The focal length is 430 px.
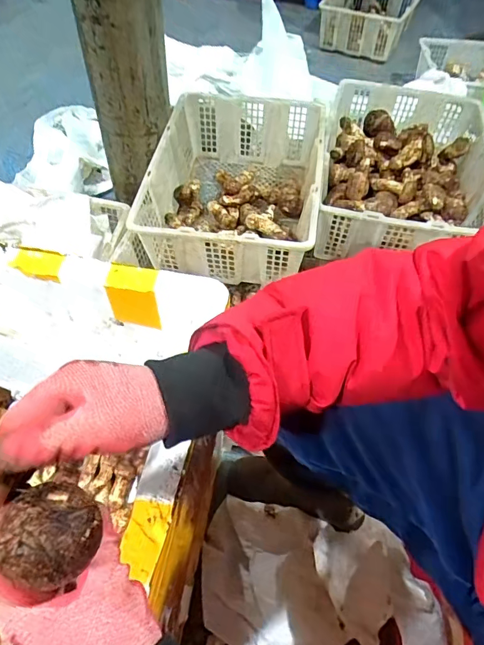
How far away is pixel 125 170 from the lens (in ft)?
3.280

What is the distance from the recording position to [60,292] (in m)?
0.519

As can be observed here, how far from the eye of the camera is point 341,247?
92.0 centimetres

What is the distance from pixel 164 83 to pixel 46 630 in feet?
3.042

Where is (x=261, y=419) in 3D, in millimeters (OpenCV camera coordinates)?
(14, 66, 296)

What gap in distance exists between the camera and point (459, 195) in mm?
948

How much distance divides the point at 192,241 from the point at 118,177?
366mm

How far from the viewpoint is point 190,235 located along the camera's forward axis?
77.5 centimetres

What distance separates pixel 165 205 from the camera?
3.081 ft

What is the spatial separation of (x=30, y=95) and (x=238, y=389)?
5.866 ft

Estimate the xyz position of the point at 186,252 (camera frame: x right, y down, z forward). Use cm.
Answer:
(-10.8, -13.6, 83.8)

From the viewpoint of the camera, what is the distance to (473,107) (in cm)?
103.7

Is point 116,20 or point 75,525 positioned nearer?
point 75,525

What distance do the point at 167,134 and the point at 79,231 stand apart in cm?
32.1

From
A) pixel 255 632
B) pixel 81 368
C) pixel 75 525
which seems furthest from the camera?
pixel 255 632

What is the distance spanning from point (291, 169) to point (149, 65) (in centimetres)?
42.5

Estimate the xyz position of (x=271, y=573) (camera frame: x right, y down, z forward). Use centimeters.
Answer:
(4.7, 40.1, 69.2)

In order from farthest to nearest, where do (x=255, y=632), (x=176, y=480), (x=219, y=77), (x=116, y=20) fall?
(x=219, y=77)
(x=116, y=20)
(x=255, y=632)
(x=176, y=480)

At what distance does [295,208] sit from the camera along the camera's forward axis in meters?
0.969

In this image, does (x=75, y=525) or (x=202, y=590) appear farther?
(x=202, y=590)

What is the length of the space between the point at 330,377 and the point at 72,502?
0.193m

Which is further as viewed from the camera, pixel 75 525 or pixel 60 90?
pixel 60 90

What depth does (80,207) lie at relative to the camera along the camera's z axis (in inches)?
40.52
